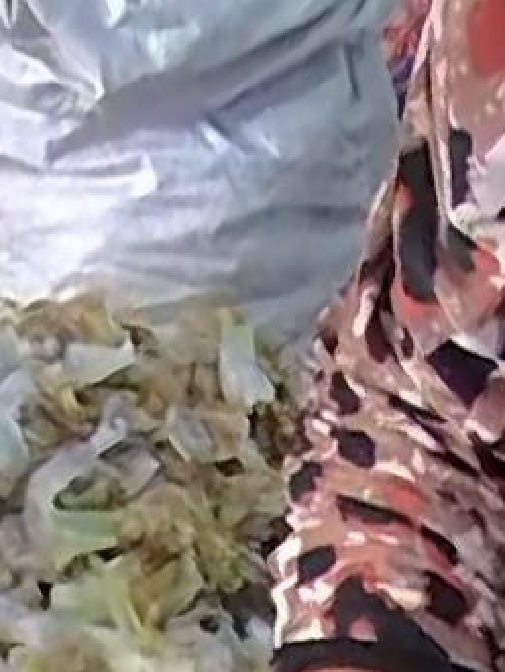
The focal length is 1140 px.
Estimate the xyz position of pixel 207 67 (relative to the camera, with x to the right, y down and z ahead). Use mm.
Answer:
(-34, -204, 905)

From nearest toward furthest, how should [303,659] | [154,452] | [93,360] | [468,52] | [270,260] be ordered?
[468,52] → [303,659] → [154,452] → [93,360] → [270,260]

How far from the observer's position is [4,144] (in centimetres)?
98.5

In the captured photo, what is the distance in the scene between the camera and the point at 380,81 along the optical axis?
3.228 feet

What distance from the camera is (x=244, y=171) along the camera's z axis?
94.5 cm

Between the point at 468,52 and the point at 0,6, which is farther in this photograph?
the point at 0,6

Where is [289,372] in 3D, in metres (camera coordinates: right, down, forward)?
(0.030, 0.029, 0.893)

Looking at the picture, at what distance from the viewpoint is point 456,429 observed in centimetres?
36.2

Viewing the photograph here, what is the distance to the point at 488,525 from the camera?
1.174 ft

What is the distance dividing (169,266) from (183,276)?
0.045ft

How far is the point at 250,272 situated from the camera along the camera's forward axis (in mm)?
970

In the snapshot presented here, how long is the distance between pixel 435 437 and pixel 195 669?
365 millimetres

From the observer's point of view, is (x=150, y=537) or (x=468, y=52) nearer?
(x=468, y=52)

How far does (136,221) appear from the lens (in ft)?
3.151

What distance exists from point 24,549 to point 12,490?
53 millimetres

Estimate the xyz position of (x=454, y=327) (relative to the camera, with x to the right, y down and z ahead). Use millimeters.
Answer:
(56, -2, 316)

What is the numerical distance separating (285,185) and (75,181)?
0.175 m

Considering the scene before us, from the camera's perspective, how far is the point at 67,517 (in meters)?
0.736

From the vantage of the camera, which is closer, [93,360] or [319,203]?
[93,360]

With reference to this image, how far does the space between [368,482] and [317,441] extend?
3.1 cm

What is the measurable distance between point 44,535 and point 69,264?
31.8cm

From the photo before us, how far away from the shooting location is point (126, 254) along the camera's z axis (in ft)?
3.141

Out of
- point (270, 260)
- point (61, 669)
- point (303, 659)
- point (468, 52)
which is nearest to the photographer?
point (468, 52)
